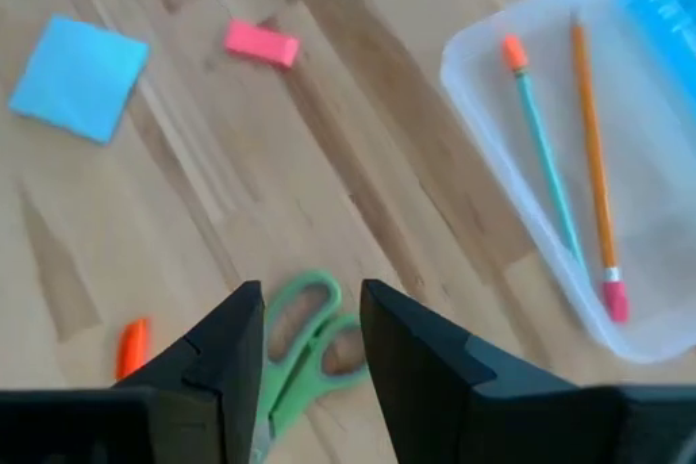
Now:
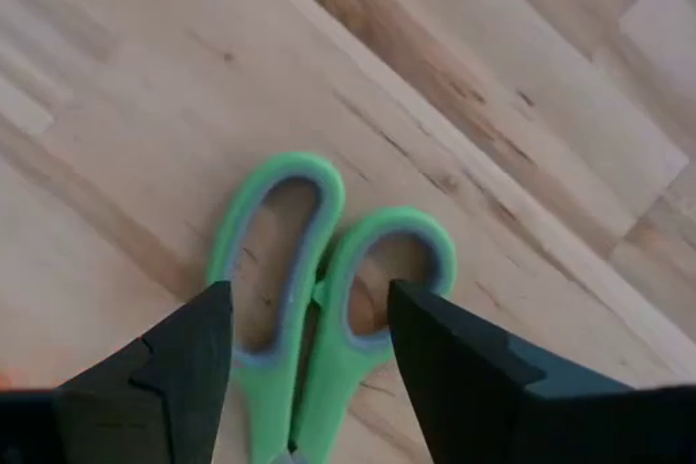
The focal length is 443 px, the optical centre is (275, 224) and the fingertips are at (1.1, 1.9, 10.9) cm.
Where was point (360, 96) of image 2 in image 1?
[363, 256]
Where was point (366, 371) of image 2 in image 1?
[321, 391]
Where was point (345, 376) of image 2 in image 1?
[309, 390]
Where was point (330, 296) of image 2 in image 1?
[316, 346]
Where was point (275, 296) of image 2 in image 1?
[290, 338]
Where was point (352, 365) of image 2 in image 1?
[314, 385]
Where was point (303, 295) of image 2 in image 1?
[304, 340]
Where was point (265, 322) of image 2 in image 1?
[281, 349]
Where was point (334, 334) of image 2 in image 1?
[311, 366]
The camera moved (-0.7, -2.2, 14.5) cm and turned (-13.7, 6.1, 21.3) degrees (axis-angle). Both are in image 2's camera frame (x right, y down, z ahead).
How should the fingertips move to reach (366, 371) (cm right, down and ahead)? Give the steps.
Match in image 1: (321, 391)
Lens distortion: small
With the camera's turn undone = (321, 391) rotated by (13.7, -6.1, -21.3) degrees = (308, 262)
Parallax in y = 262 - 371 = -109 px
Pixels from centre = 262 - 224 = 38 px
Depth = (focal length × move down - pixels from centre × move ahead) / parallax = (443 × (-2.2) - 38 × 14.5) / (-109) = (-974.6 - 551) / (-109) = -1525.6 / (-109) = 14.0 cm
Right of the camera = (x - centre x) × depth / focal length = (366 - 275) × 14.0 / 443 = 2.9 cm
Down from the camera = (y - centre y) × depth / focal length = (371 - 224) × 14.0 / 443 = 4.6 cm
Offset = (right, down, depth) - fingertips = (2.9, 4.6, 14.0) - (1.1, 1.9, 10.9) = (1.8, 2.7, 3.1) cm
Between the fingers? no
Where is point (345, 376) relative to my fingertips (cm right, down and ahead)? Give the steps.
Match in image 1: (309, 390)
Lens distortion: small
With the camera's turn undone = (309, 390) rotated by (13.7, -6.1, -21.3) degrees = (298, 265)
Parallax in y = 265 - 376 = -111 px
Pixels from centre = 265 - 224 = 41 px
Depth = (focal length × move down - pixels from centre × move ahead) / parallax = (443 × (-2.2) - 41 × 14.5) / (-111) = (-974.6 - 594.5) / (-111) = -1569.1 / (-111) = 14.1 cm
Right of the camera = (x - centre x) × depth / focal length = (345 - 275) × 14.1 / 443 = 2.2 cm
Down from the camera = (y - centre y) × depth / focal length = (376 - 224) × 14.1 / 443 = 4.8 cm
Offset = (right, down, depth) - fingertips = (2.2, 4.8, 14.1) - (1.1, 1.9, 10.9) = (1.1, 2.9, 3.2) cm
Between the fingers? no
